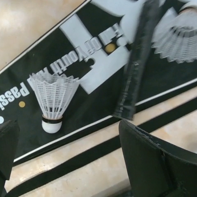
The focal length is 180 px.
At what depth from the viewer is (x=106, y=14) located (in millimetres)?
259

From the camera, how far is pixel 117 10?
26.1 centimetres

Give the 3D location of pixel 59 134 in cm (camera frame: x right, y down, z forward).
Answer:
(-5.6, 5.1, 24.6)

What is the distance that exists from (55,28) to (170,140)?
0.240 m

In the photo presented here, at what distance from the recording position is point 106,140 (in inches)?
10.74

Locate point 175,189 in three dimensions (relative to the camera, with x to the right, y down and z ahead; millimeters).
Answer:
(30, 36, 74)

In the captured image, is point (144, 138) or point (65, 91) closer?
point (144, 138)

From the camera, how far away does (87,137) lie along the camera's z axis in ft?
0.882

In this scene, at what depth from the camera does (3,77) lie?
0.233 m

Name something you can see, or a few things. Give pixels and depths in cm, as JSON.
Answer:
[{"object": "shuttlecock", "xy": [52, 98], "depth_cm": 20.9}, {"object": "black racket handle", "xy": [138, 61], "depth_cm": 24.4}]

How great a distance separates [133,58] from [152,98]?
67 mm

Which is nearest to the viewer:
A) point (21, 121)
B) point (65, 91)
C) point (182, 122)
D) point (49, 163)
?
point (65, 91)

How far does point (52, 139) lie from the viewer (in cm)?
24.4

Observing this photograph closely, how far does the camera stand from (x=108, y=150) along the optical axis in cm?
27.3

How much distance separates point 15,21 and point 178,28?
0.229 m

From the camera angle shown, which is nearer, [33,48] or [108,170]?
[33,48]

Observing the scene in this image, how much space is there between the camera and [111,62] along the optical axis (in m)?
0.260

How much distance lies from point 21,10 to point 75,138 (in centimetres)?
20.6
